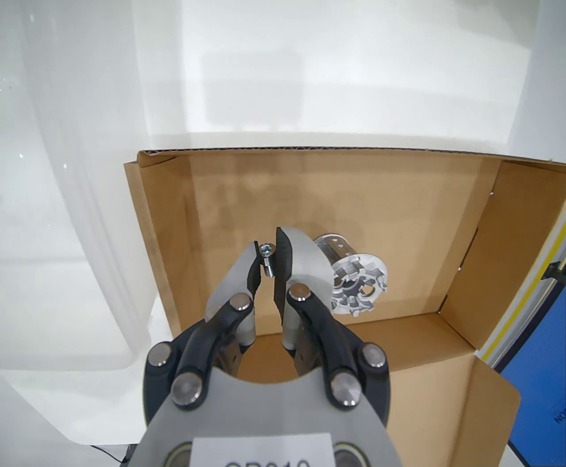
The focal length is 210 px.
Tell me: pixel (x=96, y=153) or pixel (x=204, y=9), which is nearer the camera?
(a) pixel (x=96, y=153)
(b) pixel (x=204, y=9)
(b)
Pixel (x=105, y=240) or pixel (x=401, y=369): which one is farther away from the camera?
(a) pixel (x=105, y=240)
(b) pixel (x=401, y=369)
(b)
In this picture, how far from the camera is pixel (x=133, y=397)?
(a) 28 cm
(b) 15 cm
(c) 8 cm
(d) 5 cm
(a)
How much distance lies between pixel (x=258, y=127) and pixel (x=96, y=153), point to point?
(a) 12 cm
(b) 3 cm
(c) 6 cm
(a)
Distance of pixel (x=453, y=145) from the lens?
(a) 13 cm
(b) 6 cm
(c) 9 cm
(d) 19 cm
(d)
